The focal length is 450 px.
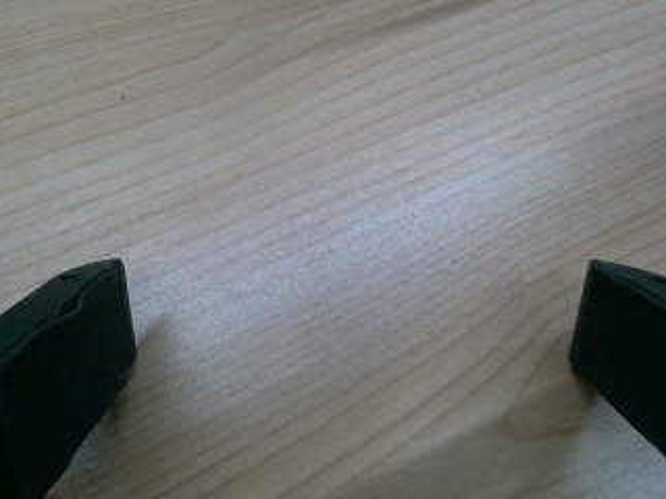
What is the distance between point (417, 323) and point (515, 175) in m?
0.050

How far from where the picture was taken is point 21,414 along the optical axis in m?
0.055

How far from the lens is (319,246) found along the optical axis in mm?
109

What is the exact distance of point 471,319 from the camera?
0.103 metres

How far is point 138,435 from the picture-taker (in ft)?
0.290

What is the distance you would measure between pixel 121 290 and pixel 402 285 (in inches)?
2.37

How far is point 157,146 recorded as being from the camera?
120 mm

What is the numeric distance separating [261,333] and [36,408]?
0.156 ft

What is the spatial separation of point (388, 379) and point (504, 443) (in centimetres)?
2.6

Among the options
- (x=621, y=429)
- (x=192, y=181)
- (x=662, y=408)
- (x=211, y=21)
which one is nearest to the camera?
(x=662, y=408)

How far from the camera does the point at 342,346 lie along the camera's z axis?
99mm

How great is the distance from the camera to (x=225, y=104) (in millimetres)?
127

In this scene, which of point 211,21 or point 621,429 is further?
point 211,21

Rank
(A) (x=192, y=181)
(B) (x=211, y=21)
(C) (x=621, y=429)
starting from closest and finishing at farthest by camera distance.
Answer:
(C) (x=621, y=429)
(A) (x=192, y=181)
(B) (x=211, y=21)

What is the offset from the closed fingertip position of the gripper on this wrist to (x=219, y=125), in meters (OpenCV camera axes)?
(-0.034, -0.042, 0.010)

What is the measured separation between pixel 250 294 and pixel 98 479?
0.047 metres

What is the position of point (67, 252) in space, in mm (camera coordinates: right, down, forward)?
(-64, 1, 105)

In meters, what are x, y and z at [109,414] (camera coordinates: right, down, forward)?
(-0.046, 0.034, 0.090)

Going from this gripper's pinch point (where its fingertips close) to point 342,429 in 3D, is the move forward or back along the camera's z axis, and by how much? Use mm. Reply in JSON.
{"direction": "back", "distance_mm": 23}

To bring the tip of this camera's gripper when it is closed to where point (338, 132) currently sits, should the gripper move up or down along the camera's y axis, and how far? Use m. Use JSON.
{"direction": "up", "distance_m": 0.040}

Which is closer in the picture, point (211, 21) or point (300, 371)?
point (300, 371)

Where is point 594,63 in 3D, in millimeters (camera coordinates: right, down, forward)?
(79, -57, 142)

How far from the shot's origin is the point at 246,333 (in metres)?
0.099

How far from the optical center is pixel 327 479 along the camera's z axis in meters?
0.087

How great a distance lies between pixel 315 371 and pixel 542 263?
0.196 ft

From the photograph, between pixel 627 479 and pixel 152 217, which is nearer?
pixel 627 479

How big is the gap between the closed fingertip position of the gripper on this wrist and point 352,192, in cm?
2.2
